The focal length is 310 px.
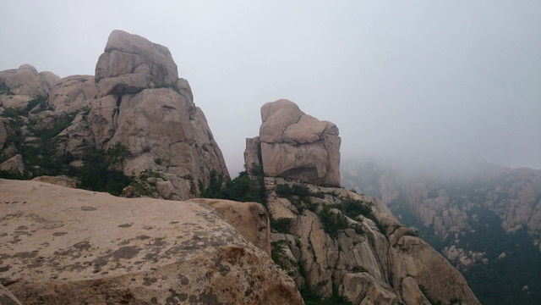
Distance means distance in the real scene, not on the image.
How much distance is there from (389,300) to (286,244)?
10234 mm

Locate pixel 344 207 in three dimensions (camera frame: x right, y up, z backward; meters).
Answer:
(9.31, -6.86, -39.38)

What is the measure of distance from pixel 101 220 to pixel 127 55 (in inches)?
1783

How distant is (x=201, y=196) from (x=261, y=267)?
99.9ft

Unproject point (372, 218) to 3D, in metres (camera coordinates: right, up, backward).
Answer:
(12.62, -8.12, -38.75)

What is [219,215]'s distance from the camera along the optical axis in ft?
23.2

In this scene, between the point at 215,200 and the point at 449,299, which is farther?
the point at 449,299

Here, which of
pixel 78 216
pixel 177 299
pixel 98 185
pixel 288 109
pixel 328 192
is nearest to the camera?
pixel 177 299

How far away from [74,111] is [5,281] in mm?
46541

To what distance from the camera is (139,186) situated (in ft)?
80.1

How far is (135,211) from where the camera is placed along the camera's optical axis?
685cm

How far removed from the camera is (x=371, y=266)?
31797 mm

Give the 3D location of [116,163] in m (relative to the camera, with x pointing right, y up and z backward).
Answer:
(-16.94, -1.16, -34.34)

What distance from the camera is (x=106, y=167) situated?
3362 centimetres

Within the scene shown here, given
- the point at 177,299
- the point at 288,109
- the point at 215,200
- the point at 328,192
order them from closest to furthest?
the point at 177,299 → the point at 215,200 → the point at 328,192 → the point at 288,109

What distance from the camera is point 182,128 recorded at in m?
38.3

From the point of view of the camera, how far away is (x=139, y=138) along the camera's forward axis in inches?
1433

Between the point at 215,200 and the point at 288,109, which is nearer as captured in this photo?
the point at 215,200

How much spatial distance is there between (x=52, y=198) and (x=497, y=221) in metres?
94.7

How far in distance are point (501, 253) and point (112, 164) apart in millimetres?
70595

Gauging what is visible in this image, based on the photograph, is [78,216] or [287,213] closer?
[78,216]

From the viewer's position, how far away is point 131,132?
3688 cm

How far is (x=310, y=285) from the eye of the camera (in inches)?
1166
